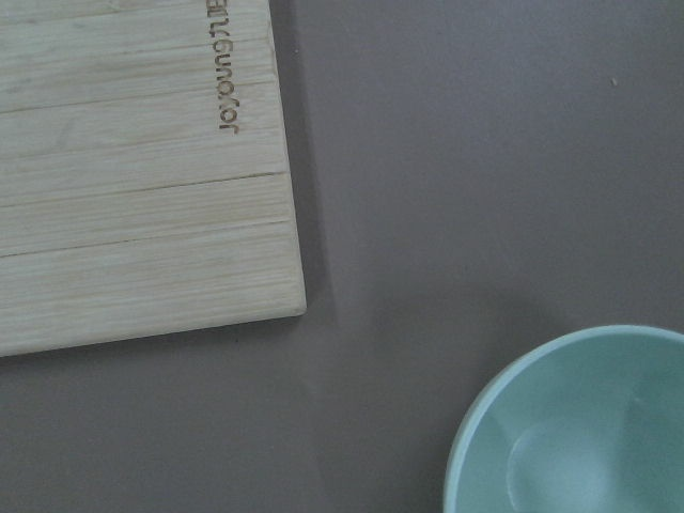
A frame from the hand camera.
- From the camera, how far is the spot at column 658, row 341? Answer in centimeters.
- 19 cm
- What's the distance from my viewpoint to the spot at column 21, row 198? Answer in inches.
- 9 in
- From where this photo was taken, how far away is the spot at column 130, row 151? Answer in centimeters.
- 23 cm
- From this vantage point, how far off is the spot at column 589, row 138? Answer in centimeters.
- 25 cm
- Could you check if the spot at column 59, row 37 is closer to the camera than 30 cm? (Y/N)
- Y
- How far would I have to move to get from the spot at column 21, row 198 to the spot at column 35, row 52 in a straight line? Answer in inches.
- 3 in
